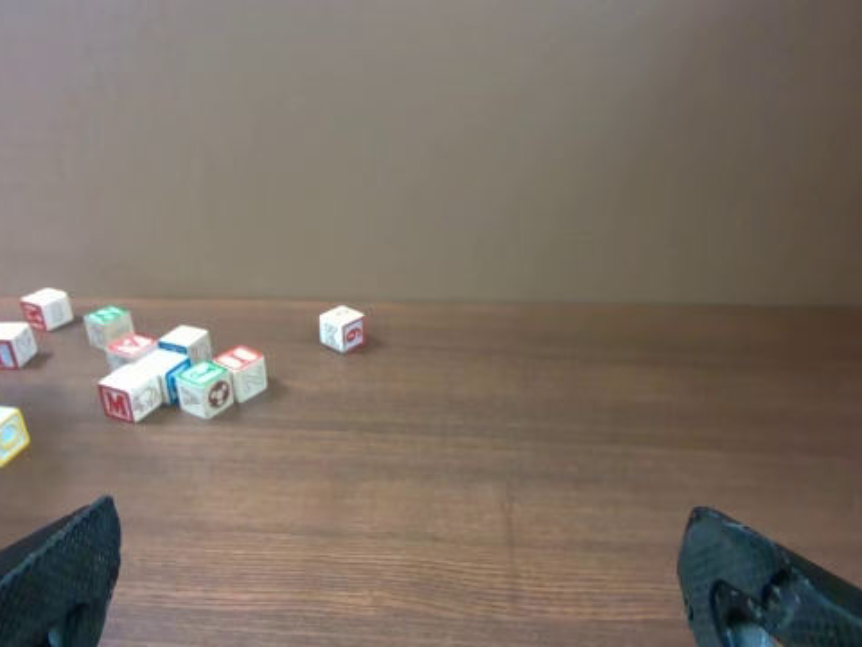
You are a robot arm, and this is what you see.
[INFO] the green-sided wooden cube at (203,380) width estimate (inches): 1.4
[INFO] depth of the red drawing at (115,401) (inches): 16.9
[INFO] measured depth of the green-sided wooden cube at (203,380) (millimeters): 429
